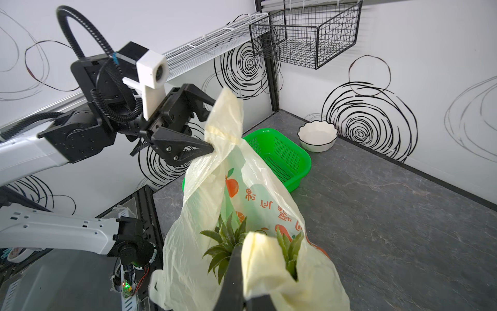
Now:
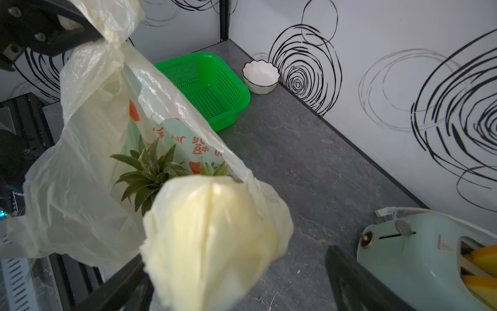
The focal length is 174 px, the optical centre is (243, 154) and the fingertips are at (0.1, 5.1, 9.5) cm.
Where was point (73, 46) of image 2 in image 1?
[191, 159]
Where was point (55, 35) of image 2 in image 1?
[182, 155]
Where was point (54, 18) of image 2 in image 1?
[183, 147]
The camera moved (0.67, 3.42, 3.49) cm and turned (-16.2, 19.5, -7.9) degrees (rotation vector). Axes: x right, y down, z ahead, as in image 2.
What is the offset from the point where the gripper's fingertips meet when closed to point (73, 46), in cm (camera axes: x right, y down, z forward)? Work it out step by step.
In image 1: (191, 159)
Lens distortion: small, but non-square pixels can throw off triangulation
Estimated depth: about 17.0 cm
Right of the camera: about -16.7 cm
Down from the camera: about -9.9 cm
From the fingertips = (right, down, depth) - fingertips = (-16.7, -9.9, 17.0) - (0.1, 5.1, 9.5) = (-16.8, -15.0, 7.5) cm
Would closing now pinch that exact spot? no
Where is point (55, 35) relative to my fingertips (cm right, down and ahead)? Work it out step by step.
In image 1: (182, 155)
Lens distortion: small, but non-square pixels can throw off triangulation
Estimated depth: about 16.6 cm
Right of the camera: about -18.1 cm
Down from the camera: about -10.7 cm
From the fingertips = (right, down, depth) - fingertips = (-18.1, -10.7, 16.6) - (0.1, 5.1, 9.5) = (-18.2, -15.8, 7.1) cm
Would closing now pinch that exact spot? no
